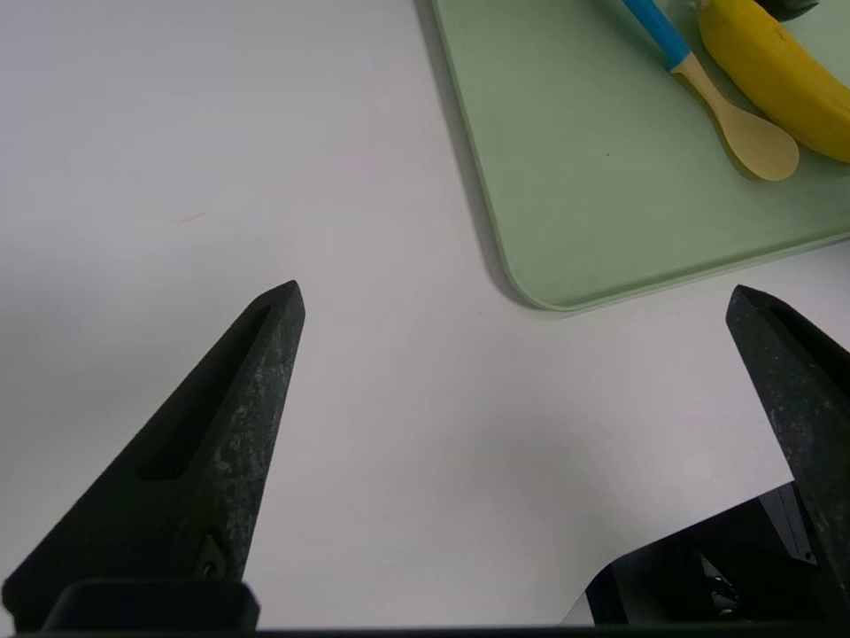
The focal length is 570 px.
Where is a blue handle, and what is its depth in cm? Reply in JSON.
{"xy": [676, 45], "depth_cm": 35.0}
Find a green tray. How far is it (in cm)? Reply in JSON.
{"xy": [629, 213], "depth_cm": 34.5}
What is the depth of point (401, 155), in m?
0.312
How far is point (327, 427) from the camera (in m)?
0.285
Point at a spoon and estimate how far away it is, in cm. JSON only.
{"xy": [763, 147], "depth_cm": 37.0}
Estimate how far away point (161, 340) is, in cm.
26.9
